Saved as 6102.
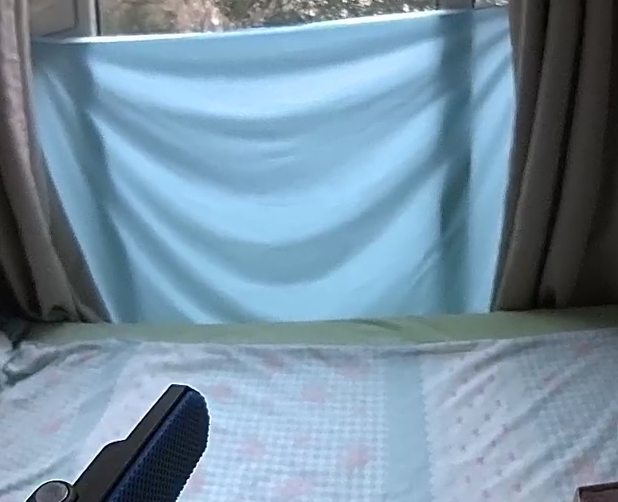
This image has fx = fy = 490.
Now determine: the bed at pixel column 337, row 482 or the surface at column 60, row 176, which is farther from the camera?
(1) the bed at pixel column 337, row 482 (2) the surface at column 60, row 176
2
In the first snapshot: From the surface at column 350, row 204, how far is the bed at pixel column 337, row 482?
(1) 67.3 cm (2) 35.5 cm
1
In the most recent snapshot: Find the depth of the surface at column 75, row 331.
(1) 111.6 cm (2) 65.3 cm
1
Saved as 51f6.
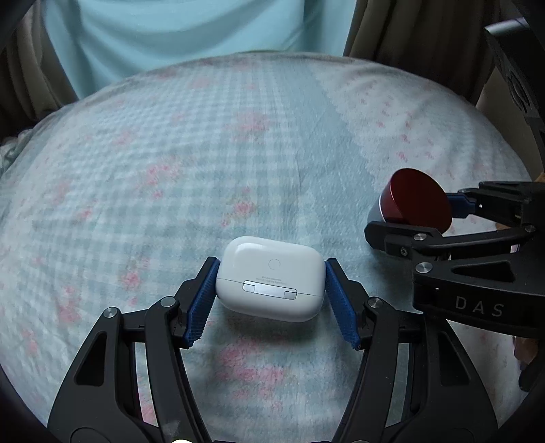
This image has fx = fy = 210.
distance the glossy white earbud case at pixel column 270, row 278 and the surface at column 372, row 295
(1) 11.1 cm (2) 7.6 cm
2
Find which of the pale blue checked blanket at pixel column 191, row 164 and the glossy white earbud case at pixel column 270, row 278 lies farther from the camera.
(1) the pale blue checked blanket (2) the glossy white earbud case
1
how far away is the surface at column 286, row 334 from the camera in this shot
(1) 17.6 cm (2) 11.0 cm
2
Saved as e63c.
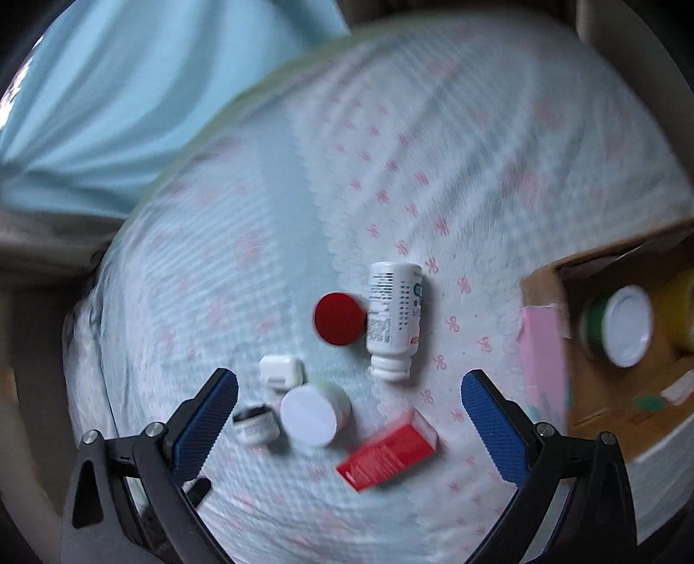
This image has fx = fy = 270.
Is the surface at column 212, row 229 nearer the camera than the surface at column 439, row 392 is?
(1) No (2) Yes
1
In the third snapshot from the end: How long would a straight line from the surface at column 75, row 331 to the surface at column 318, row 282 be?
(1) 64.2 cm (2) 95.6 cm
1
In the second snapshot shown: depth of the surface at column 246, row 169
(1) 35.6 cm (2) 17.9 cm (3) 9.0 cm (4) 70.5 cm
2
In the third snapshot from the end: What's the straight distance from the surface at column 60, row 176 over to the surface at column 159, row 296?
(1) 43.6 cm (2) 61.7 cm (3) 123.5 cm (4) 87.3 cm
1
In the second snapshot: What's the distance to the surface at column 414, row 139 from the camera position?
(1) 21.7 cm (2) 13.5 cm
1
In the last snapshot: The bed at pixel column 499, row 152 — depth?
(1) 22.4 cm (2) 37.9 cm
1
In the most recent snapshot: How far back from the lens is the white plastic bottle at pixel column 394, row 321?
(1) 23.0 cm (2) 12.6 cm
1
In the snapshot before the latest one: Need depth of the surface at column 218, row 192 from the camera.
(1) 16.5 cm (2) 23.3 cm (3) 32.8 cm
1
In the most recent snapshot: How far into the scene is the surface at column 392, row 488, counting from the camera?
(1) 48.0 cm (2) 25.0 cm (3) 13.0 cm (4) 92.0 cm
2
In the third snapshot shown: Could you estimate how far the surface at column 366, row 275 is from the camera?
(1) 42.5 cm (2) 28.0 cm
2
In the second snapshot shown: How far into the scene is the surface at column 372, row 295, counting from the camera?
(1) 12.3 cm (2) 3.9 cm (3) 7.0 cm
1
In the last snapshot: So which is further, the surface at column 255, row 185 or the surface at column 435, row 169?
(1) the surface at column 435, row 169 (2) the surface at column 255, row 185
2
